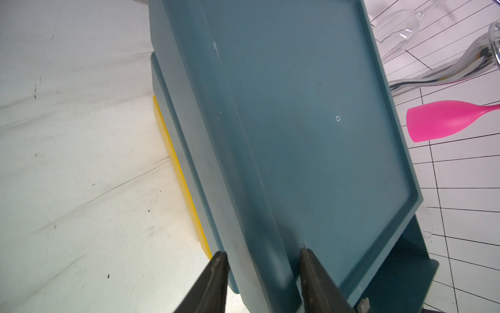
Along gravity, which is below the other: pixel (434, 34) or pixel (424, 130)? It's pixel (424, 130).
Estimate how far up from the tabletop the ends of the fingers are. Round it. The tips are 21 centimeters up.
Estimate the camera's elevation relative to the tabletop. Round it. The camera is at 29 centimeters.
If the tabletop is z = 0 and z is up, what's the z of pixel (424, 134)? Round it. Its height is 16 centimeters.
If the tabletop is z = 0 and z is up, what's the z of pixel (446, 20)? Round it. It's 22 centimeters up.
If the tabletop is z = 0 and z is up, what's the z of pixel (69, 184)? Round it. Its height is 0 centimeters.
